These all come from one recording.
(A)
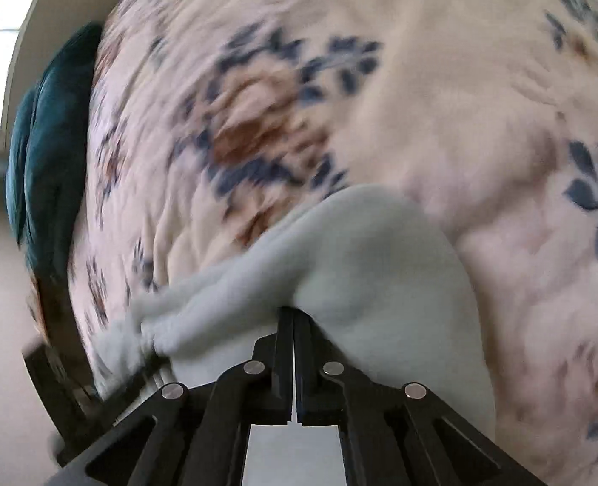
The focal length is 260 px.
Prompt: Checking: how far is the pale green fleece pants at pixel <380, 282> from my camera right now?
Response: Close to 10.9 centimetres.

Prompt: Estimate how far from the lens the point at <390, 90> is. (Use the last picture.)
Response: The camera is 13.3 centimetres from the point at <390, 90>.

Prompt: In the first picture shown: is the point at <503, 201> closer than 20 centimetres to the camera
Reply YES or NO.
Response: YES

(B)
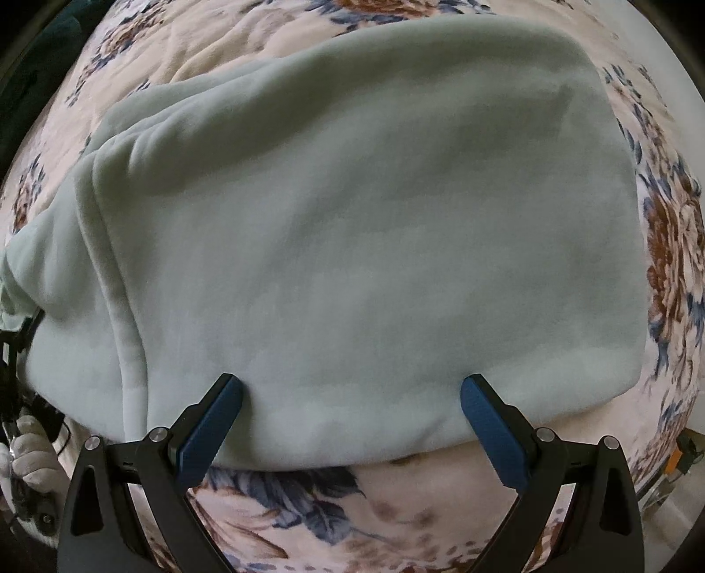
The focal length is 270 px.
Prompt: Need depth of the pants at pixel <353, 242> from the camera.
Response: 9.9 centimetres or so.

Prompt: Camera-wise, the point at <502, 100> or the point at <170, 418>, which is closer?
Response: Going with the point at <502, 100>.

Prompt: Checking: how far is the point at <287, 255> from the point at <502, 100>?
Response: They're about 11.3 centimetres apart.

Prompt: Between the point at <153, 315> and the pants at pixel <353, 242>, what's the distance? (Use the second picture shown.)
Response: It's about 10.8 centimetres.

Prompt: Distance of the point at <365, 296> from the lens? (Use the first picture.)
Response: Its depth is about 11.0 centimetres.

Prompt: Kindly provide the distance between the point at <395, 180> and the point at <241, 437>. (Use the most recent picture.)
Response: They're about 12.6 centimetres apart.

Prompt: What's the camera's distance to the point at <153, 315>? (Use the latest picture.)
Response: That's 11.3 centimetres.

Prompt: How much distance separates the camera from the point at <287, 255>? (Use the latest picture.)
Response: The depth is 10.1 centimetres.

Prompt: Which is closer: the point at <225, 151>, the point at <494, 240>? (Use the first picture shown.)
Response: The point at <494, 240>, I think.

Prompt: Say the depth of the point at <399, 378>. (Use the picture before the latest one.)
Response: Somewhere near 10.1 centimetres.

